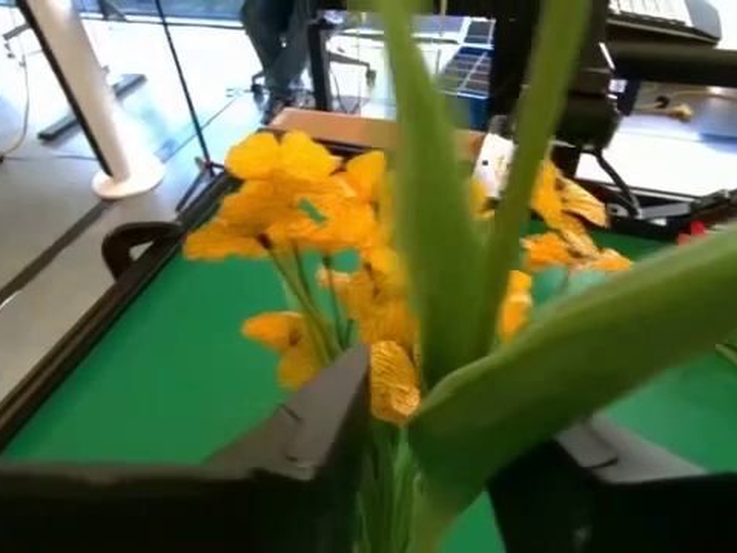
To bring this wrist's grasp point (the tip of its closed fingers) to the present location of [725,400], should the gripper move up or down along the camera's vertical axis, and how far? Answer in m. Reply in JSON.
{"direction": "down", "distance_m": 0.077}

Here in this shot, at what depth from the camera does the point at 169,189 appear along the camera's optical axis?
2.169m

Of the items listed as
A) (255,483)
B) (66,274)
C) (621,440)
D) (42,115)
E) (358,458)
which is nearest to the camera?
(255,483)

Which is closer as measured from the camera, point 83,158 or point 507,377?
point 507,377

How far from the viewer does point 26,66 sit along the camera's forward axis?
10.186 ft

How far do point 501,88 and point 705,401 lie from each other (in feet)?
1.999

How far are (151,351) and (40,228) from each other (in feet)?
6.457

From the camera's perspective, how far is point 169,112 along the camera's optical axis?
8.742ft

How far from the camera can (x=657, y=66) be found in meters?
0.723

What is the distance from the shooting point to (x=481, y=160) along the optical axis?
60.7 cm

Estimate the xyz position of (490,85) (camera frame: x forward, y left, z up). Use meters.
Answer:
(0.838, -0.206, 0.323)

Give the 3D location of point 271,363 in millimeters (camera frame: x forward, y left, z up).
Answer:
(429, 84, -75)

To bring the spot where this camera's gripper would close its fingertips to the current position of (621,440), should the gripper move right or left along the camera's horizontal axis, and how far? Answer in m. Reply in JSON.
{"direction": "right", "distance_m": 0.021}

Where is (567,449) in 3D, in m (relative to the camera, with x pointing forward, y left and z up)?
(0.062, -0.025, -0.022)

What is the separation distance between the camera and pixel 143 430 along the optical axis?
0.388m

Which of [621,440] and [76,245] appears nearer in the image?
[621,440]

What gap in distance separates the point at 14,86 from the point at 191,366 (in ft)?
11.294

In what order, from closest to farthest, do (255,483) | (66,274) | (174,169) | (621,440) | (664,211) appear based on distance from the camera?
(255,483), (621,440), (664,211), (66,274), (174,169)

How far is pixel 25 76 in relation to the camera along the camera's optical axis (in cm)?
304.8

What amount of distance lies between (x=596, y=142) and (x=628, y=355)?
1.511 ft

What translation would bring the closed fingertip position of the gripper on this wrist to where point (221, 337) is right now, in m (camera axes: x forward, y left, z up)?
(0.342, 0.144, -0.035)

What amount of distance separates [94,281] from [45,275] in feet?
0.675

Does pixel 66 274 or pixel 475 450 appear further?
pixel 66 274

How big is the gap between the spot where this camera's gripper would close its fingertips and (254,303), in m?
0.389

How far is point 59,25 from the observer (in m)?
1.724

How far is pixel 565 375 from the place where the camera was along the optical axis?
0.212ft

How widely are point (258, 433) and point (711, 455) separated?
40.4cm
